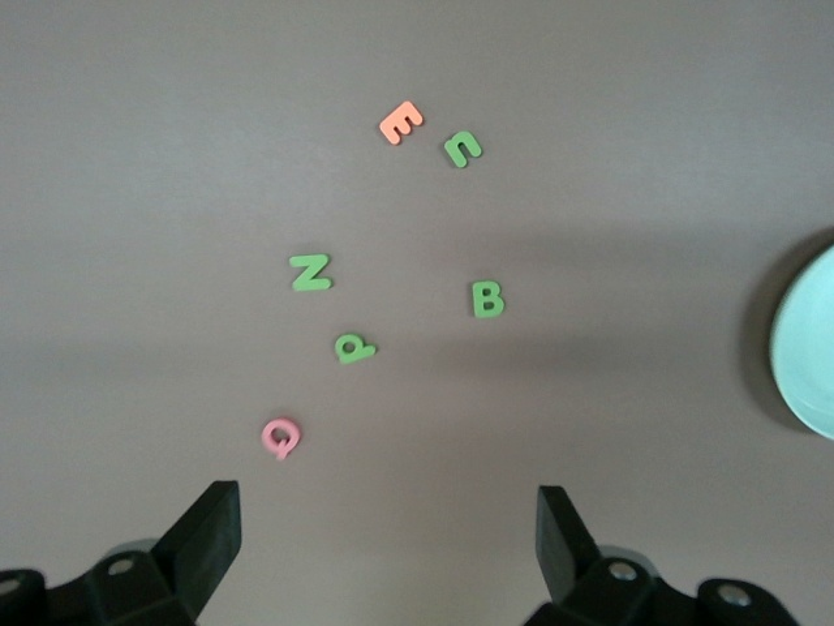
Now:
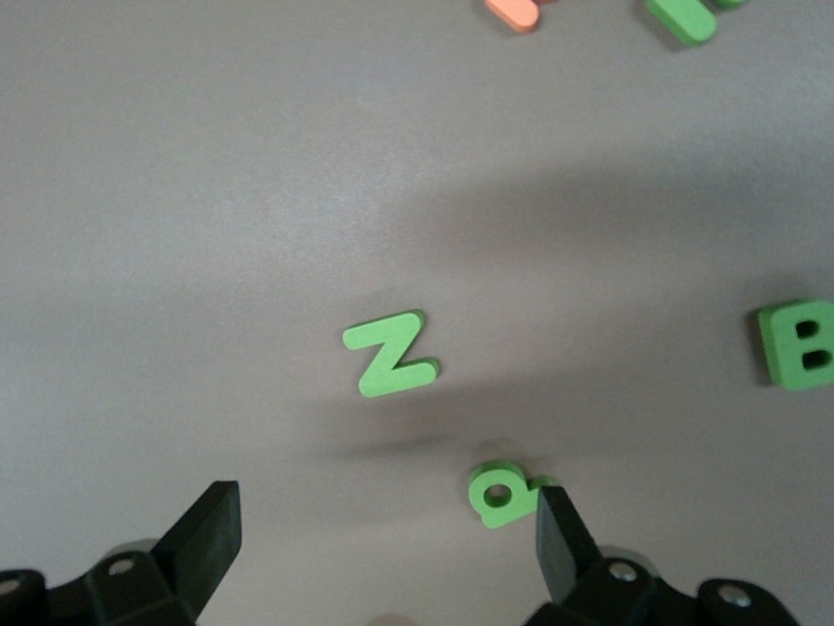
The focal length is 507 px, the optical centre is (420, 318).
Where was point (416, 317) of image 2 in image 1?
[326, 257]
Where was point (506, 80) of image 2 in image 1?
[383, 162]
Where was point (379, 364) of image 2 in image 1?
[304, 276]
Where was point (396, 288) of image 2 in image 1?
[319, 242]
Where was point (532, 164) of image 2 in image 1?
[388, 200]
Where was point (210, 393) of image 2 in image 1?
[215, 276]
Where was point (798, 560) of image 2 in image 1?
[476, 397]
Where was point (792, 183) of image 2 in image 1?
[491, 231]
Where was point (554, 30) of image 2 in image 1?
[406, 146]
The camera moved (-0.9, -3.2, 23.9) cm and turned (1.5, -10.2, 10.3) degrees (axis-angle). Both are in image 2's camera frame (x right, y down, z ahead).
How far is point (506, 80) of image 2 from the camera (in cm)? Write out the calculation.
In image 1: (383, 162)
Lens distortion: small
Corrected for the turn = (383, 162) rotated by (-1.5, 10.2, -10.3) degrees = (447, 178)
Shift in y = 178 − 80 = 98 px
Pixels from centre = 178 − 318 = -140 px
Depth = (focal length × move down − pixels from centre × move ahead) / shift = (507 × (-3.2) − (-140) × 23.9) / 98 = (-1622.4 − (-3346)) / 98 = 1723.6 / 98 = 17.6 cm
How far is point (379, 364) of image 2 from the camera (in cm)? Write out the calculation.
In image 1: (304, 276)
Lens distortion: small
Corrected for the turn = (304, 276) rotated by (-1.5, 10.2, -10.3) degrees = (392, 303)
Shift in y = 303 − 364 = -61 px
Pixels from centre = 303 − 318 = -15 px
Depth = (focal length × move down − pixels from centre × move ahead) / shift = (507 × (-3.2) − (-15) × 23.9) / (-61) = (-1622.4 − (-358.5)) / (-61) = -1263.9 / (-61) = 20.7 cm
